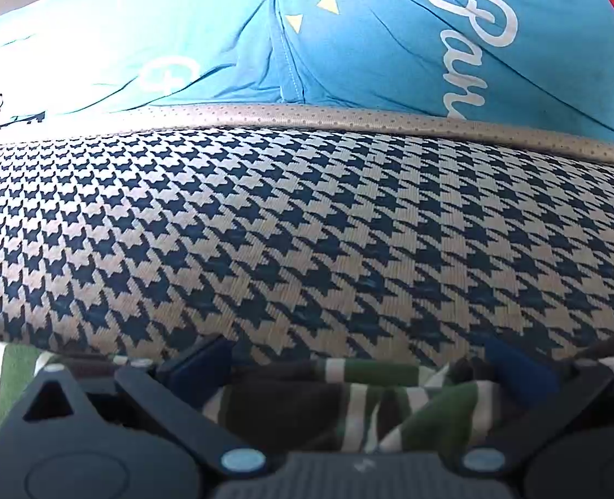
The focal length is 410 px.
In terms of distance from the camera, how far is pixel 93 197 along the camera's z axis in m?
0.258

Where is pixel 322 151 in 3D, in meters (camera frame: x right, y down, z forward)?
(0.010, -0.069, 0.284)

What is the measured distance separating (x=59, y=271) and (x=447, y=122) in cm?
30.2

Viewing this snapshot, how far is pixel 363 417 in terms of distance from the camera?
0.112m

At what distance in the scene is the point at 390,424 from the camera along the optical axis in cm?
11.0

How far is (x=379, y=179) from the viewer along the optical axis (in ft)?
0.814

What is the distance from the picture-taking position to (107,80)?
380mm

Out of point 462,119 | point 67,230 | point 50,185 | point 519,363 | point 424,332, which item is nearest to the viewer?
point 519,363

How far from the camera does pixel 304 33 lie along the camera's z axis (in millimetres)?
324

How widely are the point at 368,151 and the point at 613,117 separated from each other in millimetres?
244

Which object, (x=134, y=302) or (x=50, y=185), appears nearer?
(x=134, y=302)

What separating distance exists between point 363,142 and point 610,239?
18.6 centimetres

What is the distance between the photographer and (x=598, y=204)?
21.9 centimetres

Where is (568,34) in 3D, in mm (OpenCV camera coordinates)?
(229, -196, 274)

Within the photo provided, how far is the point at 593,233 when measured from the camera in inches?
7.64

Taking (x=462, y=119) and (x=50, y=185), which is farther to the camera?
(x=462, y=119)

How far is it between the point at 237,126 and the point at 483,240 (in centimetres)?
23.3

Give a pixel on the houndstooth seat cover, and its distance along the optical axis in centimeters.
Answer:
[354,239], 20.3 centimeters
